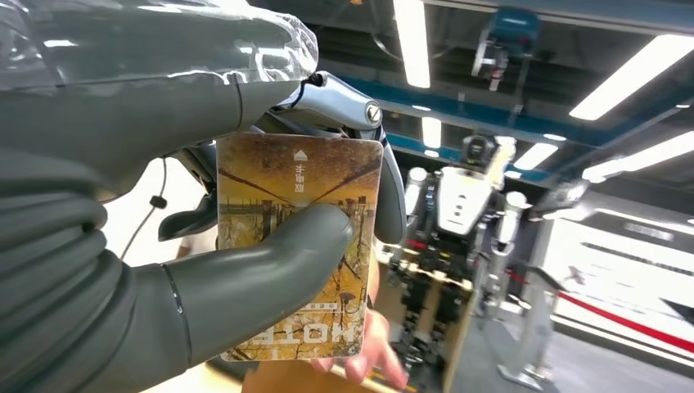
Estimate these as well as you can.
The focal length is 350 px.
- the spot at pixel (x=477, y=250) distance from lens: 221.7 centimetres
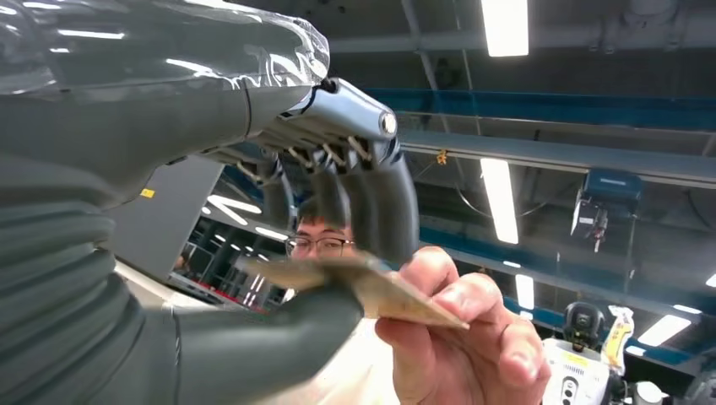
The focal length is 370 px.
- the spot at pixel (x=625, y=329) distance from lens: 177.3 centimetres
